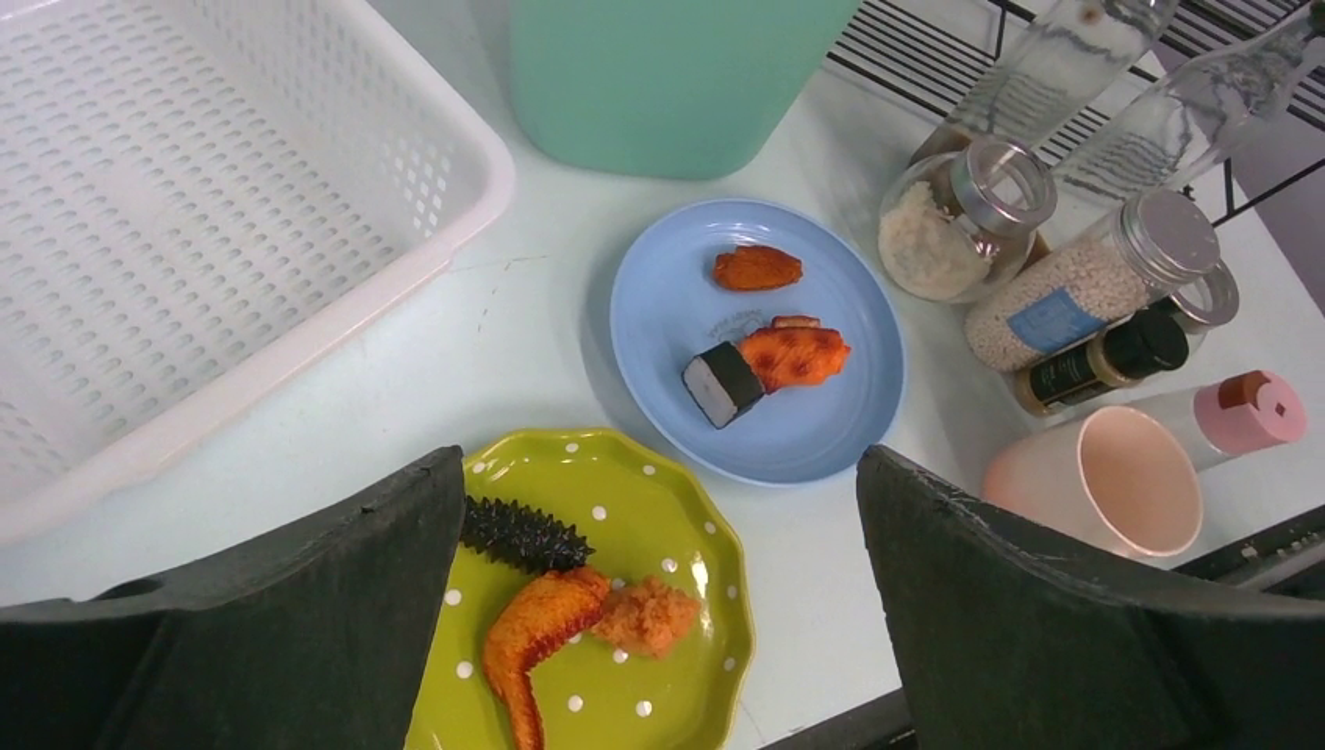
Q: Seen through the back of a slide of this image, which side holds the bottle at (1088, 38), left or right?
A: Left
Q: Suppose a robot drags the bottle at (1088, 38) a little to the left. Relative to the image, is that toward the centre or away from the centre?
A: Toward the centre
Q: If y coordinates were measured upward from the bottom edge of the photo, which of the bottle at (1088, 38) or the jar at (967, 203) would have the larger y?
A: The bottle
